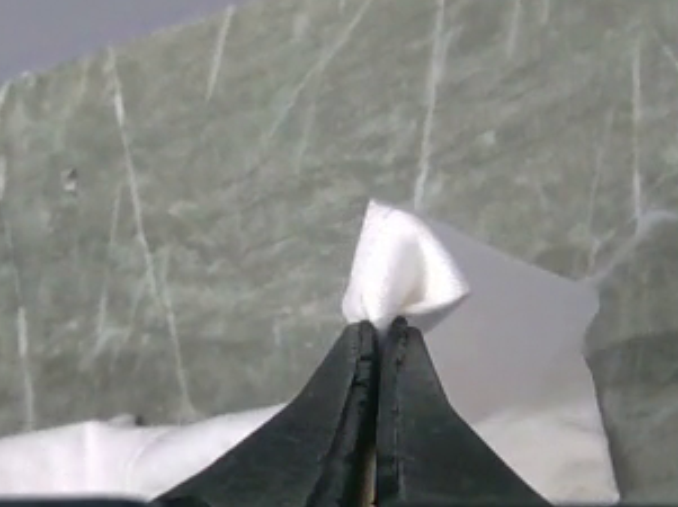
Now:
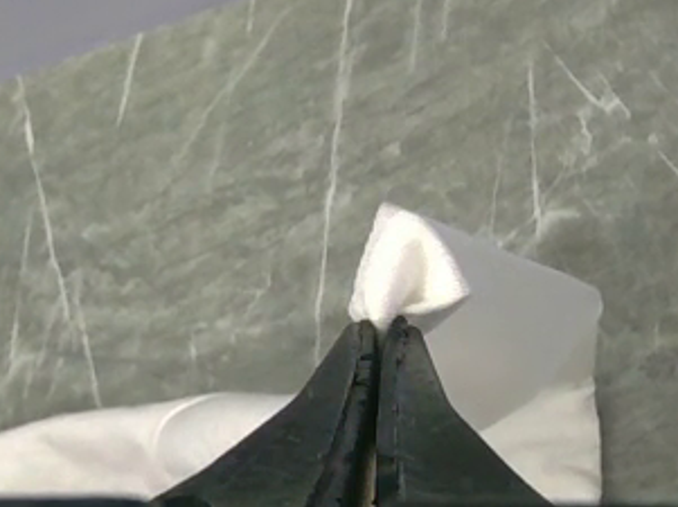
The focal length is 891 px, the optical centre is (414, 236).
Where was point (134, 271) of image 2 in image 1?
[220, 251]
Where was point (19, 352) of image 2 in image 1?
[106, 326]
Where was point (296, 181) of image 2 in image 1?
[385, 167]
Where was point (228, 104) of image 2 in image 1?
[319, 83]
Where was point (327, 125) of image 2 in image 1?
[420, 109]
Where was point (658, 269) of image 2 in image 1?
out of view
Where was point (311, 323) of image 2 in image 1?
hidden
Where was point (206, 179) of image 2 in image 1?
[294, 160]
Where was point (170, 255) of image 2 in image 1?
[256, 237]
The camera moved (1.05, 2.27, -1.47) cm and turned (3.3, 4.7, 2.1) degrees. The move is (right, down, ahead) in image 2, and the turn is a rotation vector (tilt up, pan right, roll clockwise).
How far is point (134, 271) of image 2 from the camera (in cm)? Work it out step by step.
Same point in image 1: (220, 251)
Lens distortion: small
Without the rotation = (220, 251) rotated by (-3.3, -4.7, -2.1) degrees = (143, 312)
Disparity in y = 312 - 271 = 41 px
Pixels from centre = 312 - 236 = 76 px
Depth = (focal length * move down - pixels from centre * move ahead) / disparity = (891 * 2.27 - 76 * (-1.47)) / 41 = (2022.57 - (-111.72)) / 41 = 2134.29 / 41 = 52.1 cm
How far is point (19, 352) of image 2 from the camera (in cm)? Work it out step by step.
Same point in image 1: (106, 326)
Lens distortion: small
Without the rotation = (106, 326) rotated by (-3.3, -4.7, -2.1) degrees = (23, 395)
Disparity in y = 395 - 352 = 43 px
Pixels from centre = 395 - 236 = 159 px
Depth = (focal length * move down - pixels from centre * move ahead) / disparity = (891 * 2.27 - 159 * (-1.47)) / 43 = (2022.57 - (-233.73)) / 43 = 2256.3 / 43 = 52.5 cm
